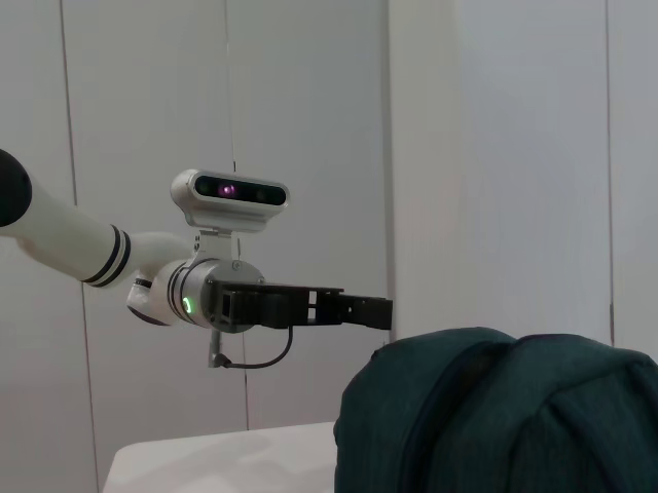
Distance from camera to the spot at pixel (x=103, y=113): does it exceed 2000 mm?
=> No.
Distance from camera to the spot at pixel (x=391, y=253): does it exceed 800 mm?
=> Yes.
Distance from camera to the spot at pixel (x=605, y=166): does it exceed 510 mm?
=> Yes.
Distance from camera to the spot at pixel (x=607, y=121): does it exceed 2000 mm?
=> No.
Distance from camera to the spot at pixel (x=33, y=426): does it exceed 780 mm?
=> Yes.
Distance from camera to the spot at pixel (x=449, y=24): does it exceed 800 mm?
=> Yes.
